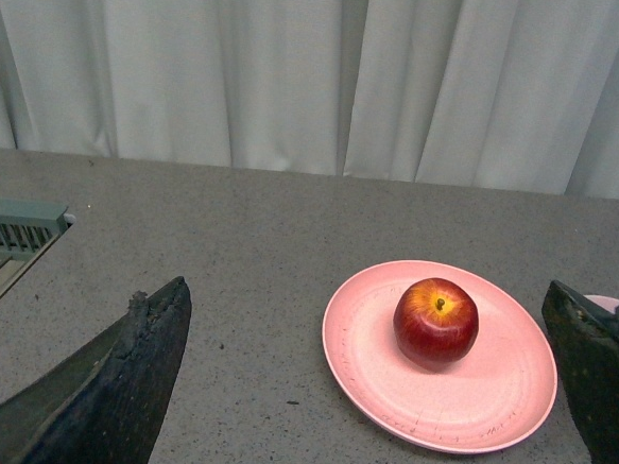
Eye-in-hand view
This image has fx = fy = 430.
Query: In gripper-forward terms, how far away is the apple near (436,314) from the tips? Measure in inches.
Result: 8.2 inches
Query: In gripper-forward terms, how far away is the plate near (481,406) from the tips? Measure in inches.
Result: 6.5 inches
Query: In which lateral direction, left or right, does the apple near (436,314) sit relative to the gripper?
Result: right
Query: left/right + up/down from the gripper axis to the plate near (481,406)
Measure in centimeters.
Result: 13.3 centimeters to the right / 27.5 centimeters down
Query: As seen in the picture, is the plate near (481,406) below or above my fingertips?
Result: below
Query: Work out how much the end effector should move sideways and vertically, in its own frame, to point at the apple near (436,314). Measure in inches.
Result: 3.6 inches to the right / 8.0 inches down
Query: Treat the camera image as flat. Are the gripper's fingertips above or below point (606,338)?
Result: above
